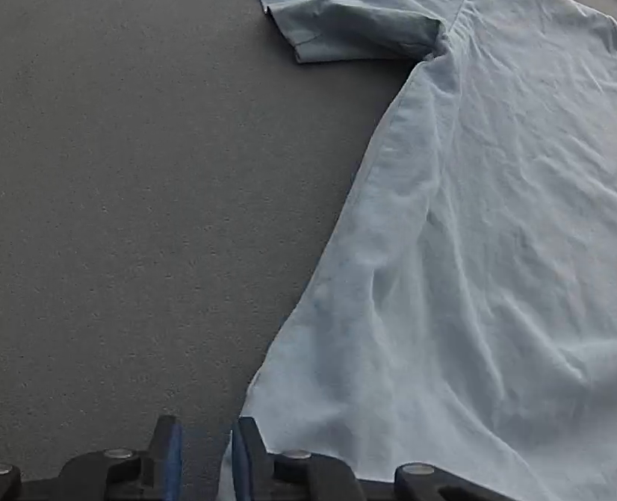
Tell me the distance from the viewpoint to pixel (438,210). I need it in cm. 29.3 centimeters
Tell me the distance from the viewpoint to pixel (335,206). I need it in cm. 28.0 centimeters
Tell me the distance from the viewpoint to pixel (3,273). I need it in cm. 21.2 centimeters
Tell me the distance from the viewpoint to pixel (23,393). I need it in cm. 19.4 centimeters
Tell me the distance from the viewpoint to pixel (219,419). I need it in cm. 21.5 centimeters
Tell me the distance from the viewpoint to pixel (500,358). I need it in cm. 27.2 centimeters
